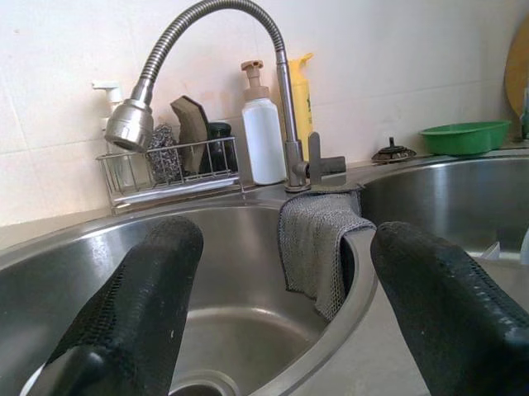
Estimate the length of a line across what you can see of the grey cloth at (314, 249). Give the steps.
Real span ≈ 14.8 cm
Opposite edges: (297, 291), (340, 186)
Apparent span = √((340 - 297)² + (291 - 186)²) = 113 px
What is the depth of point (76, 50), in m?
0.50
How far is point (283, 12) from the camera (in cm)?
55.9
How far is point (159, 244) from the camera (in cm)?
7.9
